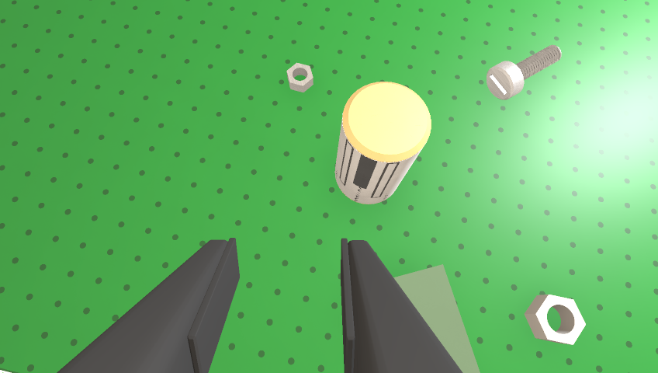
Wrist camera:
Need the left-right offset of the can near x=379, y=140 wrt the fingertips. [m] Seen from the wrist camera, the can near x=379, y=140 is offset from the fingertips by 0.046 meters to the right.
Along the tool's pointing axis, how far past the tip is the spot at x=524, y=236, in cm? The axial distance from the jaws to the spot at x=524, y=236 is 24.9 centimeters.
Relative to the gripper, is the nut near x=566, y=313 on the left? No.
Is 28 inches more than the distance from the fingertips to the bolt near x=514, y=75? Yes.
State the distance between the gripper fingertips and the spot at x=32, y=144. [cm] The spot at x=32, y=144 is located 42.3 centimeters from the end effector's fingertips.
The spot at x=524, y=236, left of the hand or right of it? Relative to my fingers, the spot at x=524, y=236 is on my right.
